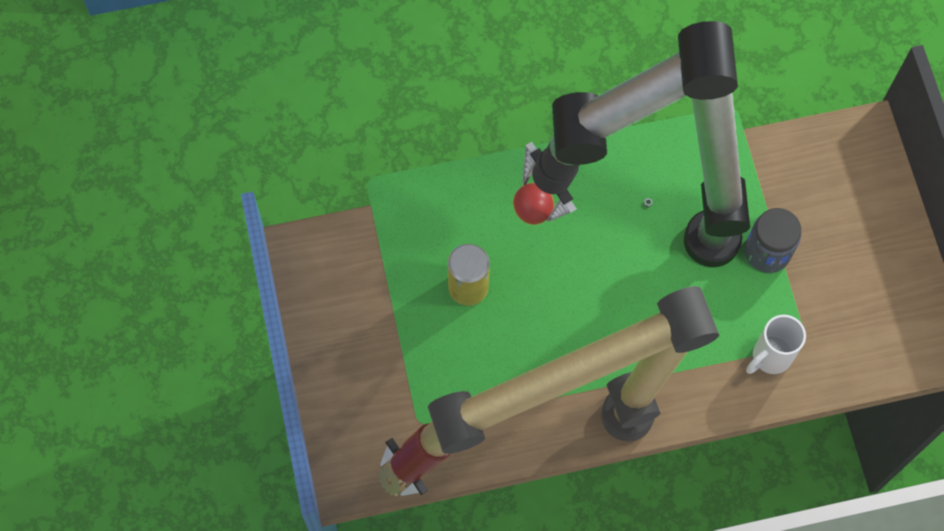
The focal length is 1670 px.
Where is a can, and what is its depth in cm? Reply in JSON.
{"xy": [468, 274], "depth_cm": 264.2}
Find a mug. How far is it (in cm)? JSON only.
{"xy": [777, 345], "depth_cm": 272.9}
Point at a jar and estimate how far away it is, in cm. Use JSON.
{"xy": [773, 240], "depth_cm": 268.2}
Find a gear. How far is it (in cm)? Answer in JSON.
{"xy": [390, 480], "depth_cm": 257.4}
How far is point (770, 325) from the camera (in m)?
2.661
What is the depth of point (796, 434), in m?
3.518
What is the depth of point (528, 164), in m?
2.548
